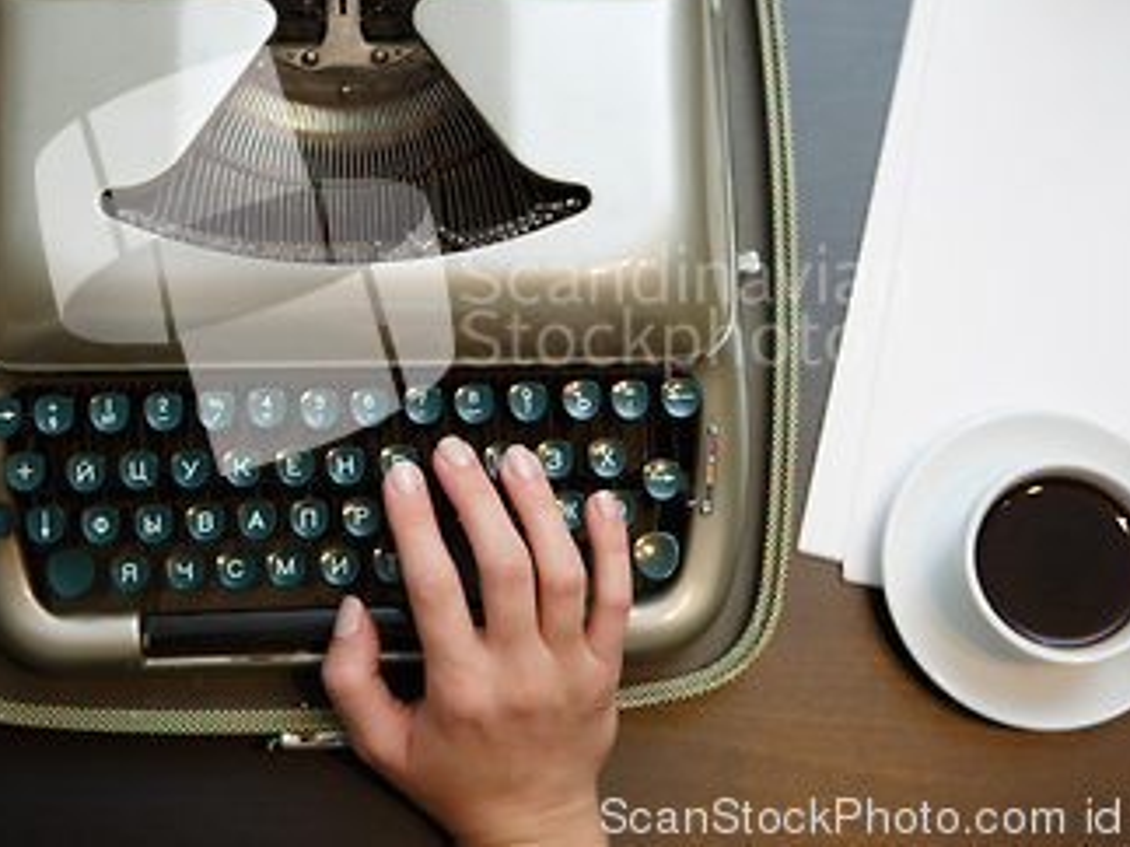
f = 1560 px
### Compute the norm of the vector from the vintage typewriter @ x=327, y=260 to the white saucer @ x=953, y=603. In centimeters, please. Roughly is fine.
28

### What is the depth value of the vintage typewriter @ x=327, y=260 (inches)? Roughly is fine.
21

